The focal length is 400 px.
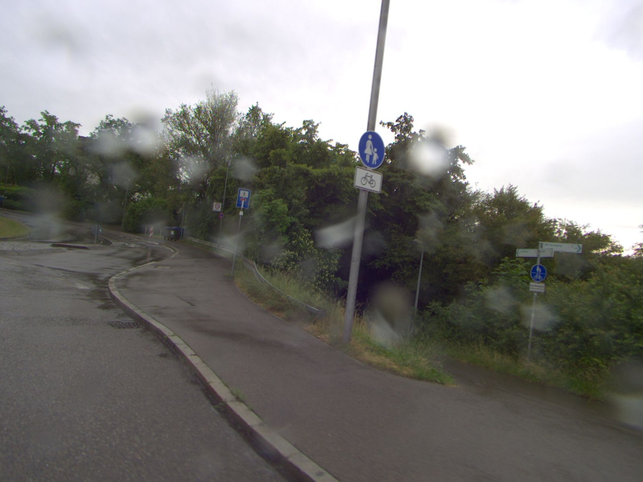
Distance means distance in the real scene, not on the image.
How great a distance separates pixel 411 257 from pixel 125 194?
156 ft

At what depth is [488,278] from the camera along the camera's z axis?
1557 cm

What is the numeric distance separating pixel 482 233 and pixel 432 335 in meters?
4.79

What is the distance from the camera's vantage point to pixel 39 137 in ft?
221

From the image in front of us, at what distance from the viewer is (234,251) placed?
2557 cm

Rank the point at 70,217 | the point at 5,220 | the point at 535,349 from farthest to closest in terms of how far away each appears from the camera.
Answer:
1. the point at 70,217
2. the point at 5,220
3. the point at 535,349

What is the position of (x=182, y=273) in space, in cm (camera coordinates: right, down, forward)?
(-479, 108, 1367)

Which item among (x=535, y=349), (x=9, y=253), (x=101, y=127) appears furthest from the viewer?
(x=101, y=127)

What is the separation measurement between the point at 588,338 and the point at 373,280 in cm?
1380

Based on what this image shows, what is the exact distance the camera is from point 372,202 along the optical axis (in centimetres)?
1761

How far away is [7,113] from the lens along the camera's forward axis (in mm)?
64276

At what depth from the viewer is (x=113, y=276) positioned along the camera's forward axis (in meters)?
11.2

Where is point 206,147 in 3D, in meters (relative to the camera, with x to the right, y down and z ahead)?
(-10.10, -7.88, 35.05)

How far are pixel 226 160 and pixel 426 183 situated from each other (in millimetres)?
22920

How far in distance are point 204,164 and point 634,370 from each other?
3795 centimetres

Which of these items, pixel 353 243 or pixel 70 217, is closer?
pixel 353 243

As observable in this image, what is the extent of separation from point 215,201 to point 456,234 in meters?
21.8

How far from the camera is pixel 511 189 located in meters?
17.0

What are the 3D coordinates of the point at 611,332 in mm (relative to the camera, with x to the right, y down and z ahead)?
(6012, 1833, 8153)

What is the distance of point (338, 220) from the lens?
18.9 meters

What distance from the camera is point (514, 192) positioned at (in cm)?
1692

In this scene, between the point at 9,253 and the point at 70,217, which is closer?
the point at 9,253
